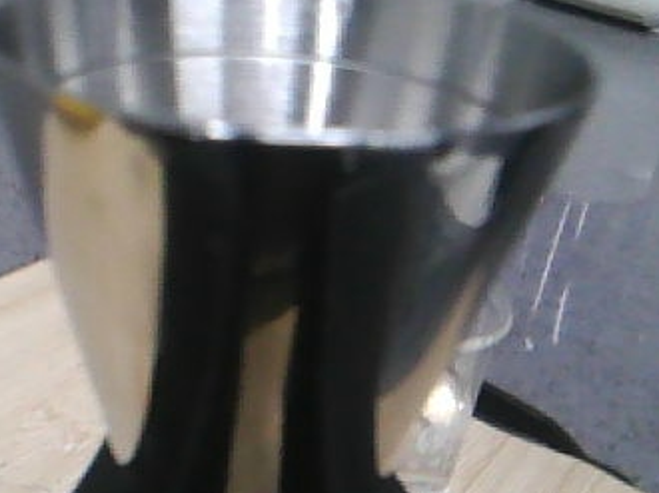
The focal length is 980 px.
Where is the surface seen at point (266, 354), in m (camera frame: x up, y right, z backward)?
(-0.007, -0.004, -0.066)

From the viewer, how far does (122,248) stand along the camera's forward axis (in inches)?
2.49

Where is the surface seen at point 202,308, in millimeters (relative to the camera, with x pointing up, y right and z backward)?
(-4, -8, -63)

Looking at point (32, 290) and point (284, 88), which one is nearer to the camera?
point (284, 88)

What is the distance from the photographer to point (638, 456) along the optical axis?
336 mm

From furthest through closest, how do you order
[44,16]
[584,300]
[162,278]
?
1. [584,300]
2. [44,16]
3. [162,278]

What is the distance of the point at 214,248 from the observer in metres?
0.060

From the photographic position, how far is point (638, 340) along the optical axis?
1.335 feet

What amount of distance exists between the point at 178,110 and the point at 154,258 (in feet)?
0.156

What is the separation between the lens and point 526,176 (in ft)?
0.231

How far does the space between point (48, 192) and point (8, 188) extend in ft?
1.188

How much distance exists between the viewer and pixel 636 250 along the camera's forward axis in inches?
19.07

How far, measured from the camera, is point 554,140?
73 millimetres

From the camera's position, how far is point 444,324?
73 mm

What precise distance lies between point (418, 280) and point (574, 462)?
0.245 m

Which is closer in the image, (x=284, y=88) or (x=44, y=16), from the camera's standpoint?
(x=44, y=16)

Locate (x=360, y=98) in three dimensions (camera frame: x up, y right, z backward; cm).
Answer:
(1.7, 0.4, -11.3)

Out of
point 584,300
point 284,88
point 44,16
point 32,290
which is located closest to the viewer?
point 44,16

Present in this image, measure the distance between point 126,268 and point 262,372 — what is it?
12 mm

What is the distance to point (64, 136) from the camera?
0.202ft

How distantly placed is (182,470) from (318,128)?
5.2cm

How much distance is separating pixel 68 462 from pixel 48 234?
19.2 cm

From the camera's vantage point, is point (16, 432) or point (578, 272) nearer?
point (16, 432)
